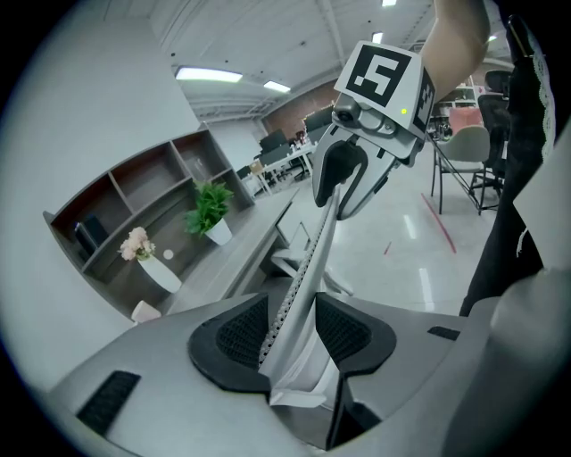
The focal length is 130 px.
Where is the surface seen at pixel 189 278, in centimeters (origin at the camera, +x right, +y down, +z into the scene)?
(-41.8, 21.2, 48.1)

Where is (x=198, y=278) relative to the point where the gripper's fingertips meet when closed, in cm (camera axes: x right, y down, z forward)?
(-35.1, 14.1, 33.6)

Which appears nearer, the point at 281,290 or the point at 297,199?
the point at 281,290

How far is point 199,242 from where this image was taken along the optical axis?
26.30 inches

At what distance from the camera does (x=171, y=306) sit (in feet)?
1.21

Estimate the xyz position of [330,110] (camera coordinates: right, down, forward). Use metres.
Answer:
(0.701, -1.943, 1.732)

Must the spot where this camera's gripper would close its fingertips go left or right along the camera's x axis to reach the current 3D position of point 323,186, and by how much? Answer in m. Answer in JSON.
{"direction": "right", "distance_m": 0.041}

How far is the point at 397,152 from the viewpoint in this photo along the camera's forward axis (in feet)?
0.33

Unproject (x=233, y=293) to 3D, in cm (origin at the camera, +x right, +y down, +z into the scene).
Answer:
(-16.7, 19.9, 37.4)

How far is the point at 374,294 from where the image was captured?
2.369ft

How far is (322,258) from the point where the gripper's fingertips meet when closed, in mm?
35

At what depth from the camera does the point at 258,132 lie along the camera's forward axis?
4.63 m

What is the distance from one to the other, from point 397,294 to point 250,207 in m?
1.09

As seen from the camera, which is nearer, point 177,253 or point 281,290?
point 177,253

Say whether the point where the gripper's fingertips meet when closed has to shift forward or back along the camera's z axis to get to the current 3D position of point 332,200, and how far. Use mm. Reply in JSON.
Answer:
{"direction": "forward", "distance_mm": 69}

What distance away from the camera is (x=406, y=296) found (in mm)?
599

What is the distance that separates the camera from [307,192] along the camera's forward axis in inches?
103.12

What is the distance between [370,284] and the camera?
30.94 inches

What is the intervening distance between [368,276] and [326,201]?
91.0 cm

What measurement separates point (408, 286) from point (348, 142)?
96.1 centimetres

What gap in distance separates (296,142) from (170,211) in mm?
2670

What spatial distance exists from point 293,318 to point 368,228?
1.36 metres

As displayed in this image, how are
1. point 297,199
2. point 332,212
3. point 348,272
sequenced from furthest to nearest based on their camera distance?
point 297,199
point 348,272
point 332,212

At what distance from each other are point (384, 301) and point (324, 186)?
87.5 cm

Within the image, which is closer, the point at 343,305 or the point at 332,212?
the point at 343,305

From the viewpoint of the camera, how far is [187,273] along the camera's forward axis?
518 mm

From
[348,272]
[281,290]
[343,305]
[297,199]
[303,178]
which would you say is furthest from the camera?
[303,178]
